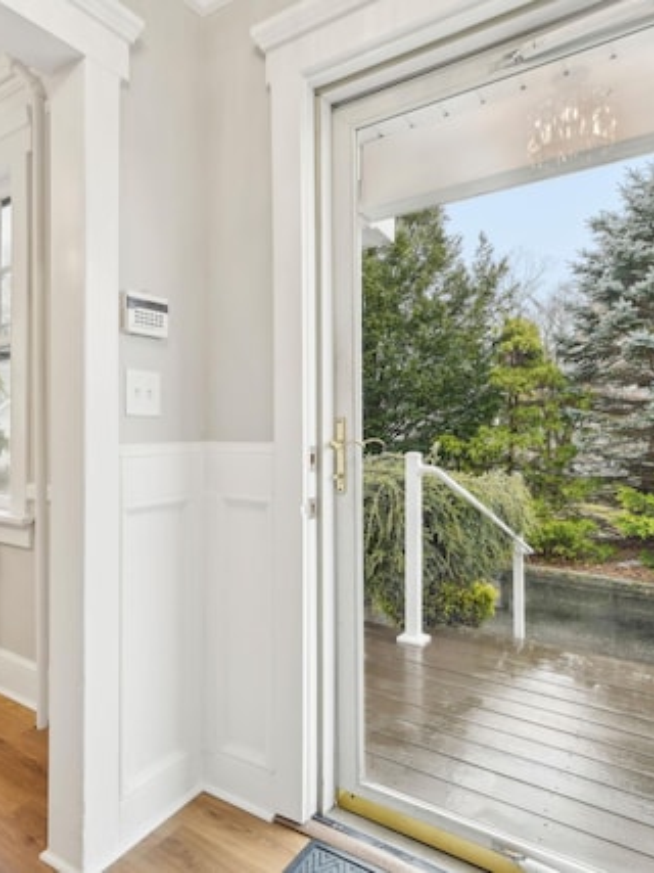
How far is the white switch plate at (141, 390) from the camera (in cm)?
164.2
